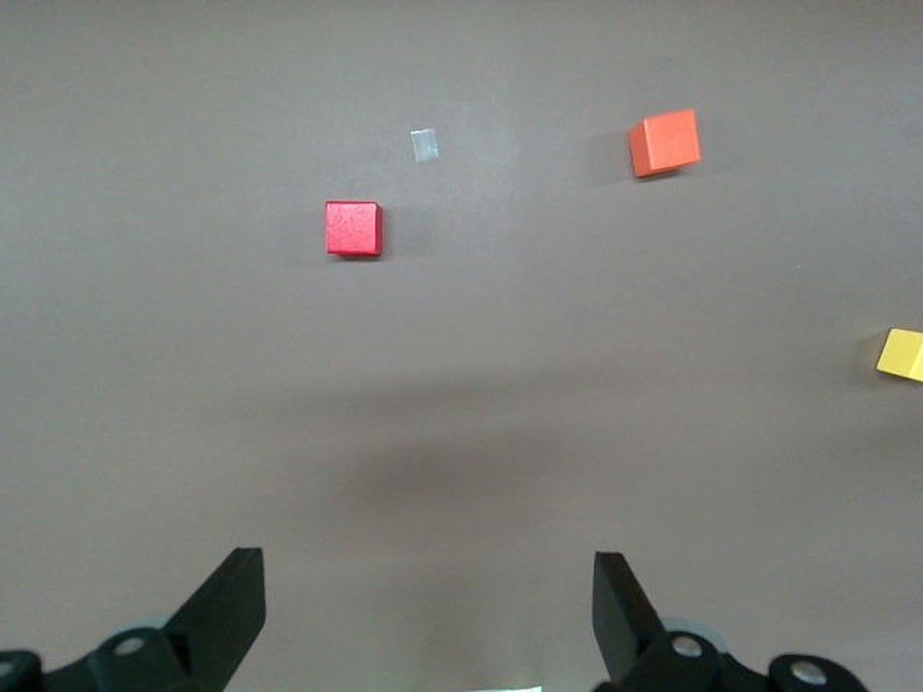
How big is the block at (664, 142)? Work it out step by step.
Real size: about 6.1 cm
Endpoints: (631, 149), (696, 136)
Apparent size = sqrt((696 - 631)^2 + (149 - 136)^2) = 66 px
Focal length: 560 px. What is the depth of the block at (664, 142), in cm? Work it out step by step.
Distance from the camera = focal length * real size / apparent size = 560 * 6.1 / 66 = 51.8 cm
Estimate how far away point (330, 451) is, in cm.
62.0
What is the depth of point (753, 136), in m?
0.584
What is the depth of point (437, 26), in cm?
55.2
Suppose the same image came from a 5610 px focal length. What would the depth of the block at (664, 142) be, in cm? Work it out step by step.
Distance from the camera = focal length * real size / apparent size = 5610 * 6.1 / 66 = 518.5 cm
